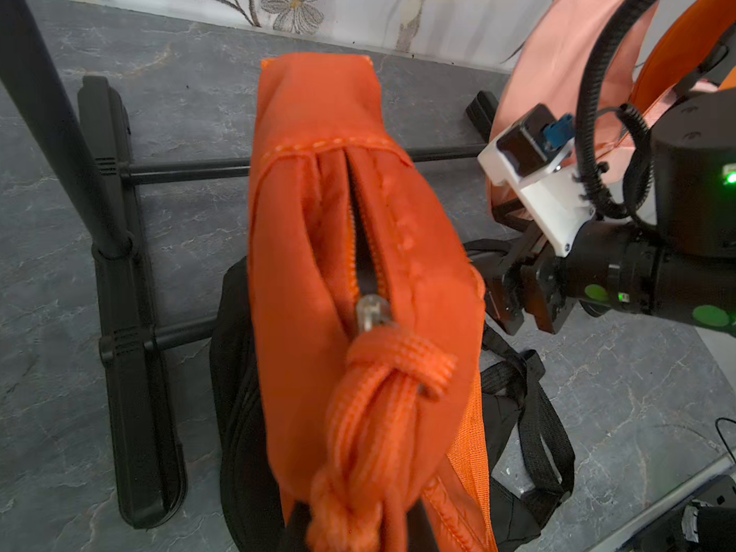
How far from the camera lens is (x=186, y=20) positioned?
0.45m

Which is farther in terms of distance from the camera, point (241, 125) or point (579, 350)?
point (579, 350)

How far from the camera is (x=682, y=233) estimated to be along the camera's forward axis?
184mm

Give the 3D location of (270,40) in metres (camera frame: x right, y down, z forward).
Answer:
(-0.142, -0.321, 0.490)

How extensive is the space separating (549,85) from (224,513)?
0.36m

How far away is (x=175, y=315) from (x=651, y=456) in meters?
0.56

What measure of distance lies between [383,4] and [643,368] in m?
0.65

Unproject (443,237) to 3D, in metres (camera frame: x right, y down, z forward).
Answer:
(0.020, -0.010, 0.096)

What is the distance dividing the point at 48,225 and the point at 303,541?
14.21 inches

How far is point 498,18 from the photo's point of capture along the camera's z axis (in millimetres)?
645

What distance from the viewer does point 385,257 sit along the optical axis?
85 mm

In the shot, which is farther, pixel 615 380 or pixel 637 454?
pixel 615 380

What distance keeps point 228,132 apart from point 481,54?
559 mm

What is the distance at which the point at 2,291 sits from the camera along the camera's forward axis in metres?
0.26

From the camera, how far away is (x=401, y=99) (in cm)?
54.9

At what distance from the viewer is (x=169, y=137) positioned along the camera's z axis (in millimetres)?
369

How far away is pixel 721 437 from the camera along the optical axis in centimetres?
49.6

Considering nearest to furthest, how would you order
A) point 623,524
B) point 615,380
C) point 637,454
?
point 623,524, point 637,454, point 615,380

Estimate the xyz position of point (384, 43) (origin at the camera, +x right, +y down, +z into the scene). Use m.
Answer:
(0.029, -0.393, 0.614)

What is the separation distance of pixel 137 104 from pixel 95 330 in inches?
9.49

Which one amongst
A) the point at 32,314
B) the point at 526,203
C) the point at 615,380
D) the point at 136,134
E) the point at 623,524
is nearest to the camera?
the point at 526,203

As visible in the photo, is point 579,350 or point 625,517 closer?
point 625,517

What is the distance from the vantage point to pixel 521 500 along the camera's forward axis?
35.3cm
